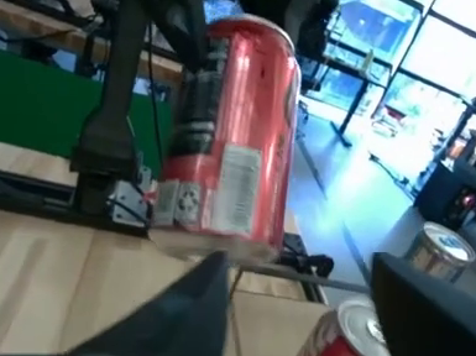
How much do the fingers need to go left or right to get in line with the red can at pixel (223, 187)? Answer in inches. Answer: Just about 1.3 in to the left.
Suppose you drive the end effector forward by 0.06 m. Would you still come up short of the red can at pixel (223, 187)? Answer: yes
